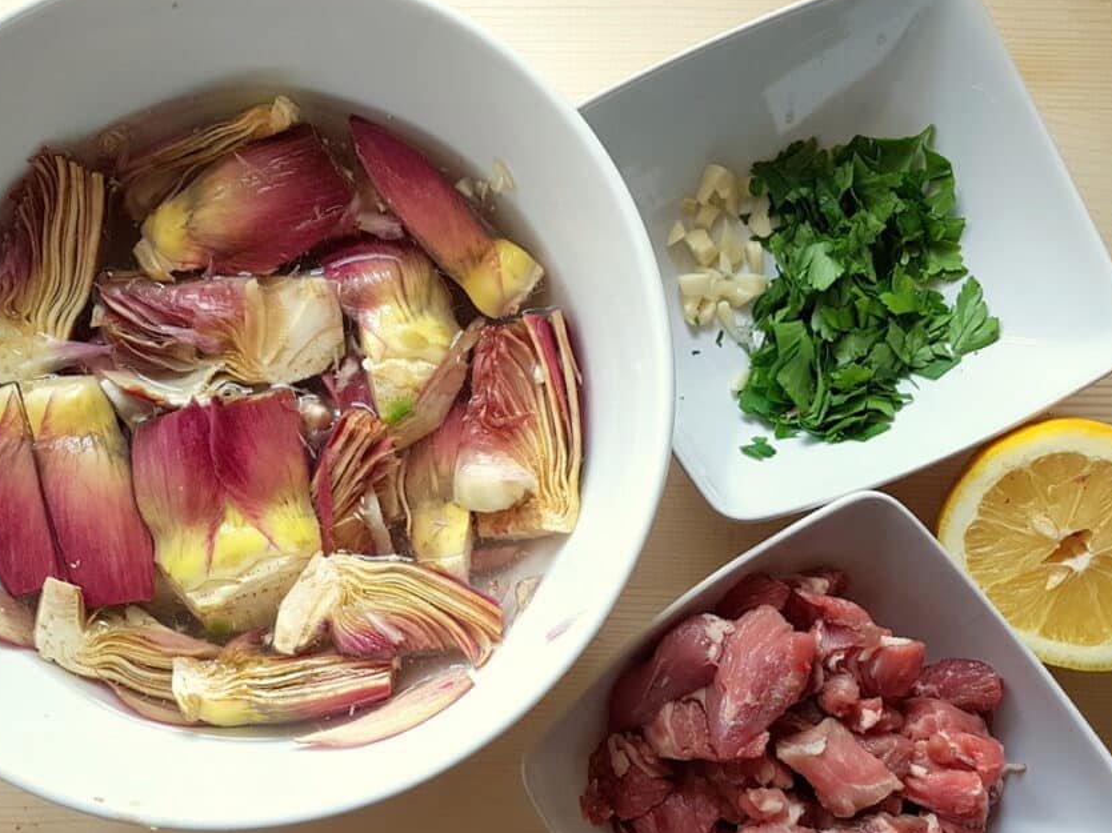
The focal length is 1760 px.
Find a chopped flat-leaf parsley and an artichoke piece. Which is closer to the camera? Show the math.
Chopped flat-leaf parsley: pixel (859, 287), depth ≈ 46.6 cm
Artichoke piece: pixel (219, 328), depth ≈ 40.4 cm
Comparison: 40.4 < 46.6
Answer: artichoke piece
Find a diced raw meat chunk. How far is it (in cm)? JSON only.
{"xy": [756, 681], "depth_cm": 42.1}
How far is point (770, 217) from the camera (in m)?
0.481
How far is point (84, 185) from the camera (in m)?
0.405
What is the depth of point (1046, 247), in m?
0.461
